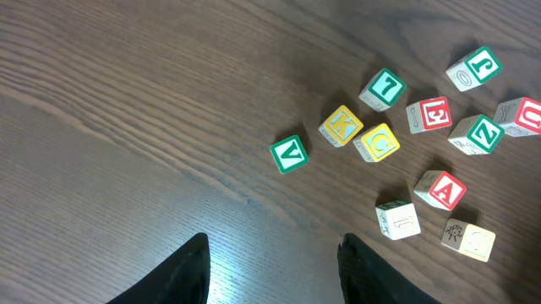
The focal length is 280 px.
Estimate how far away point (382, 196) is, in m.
0.30
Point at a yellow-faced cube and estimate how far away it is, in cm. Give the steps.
Pixel: (376, 143)
Opposite edges: (360, 154), (392, 133)
Span in the image = √((392 − 360)² + (154 − 133)²) = 38 px
Actual span ≈ 3.7 cm
Distance from the camera = focal length × actual span ÷ span in the image = 280 × 3.7 ÷ 38 = 27.3 cm
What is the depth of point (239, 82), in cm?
30.4
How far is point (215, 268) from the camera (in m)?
0.29
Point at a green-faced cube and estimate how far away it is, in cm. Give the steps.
Pixel: (476, 135)
Opposite edges: (459, 122), (493, 148)
Span in the image = √((493 − 459)² + (148 − 122)²) = 43 px
Actual span ≈ 4.1 cm
Distance from the camera = focal length × actual span ÷ span in the image = 280 × 4.1 ÷ 43 = 26.7 cm
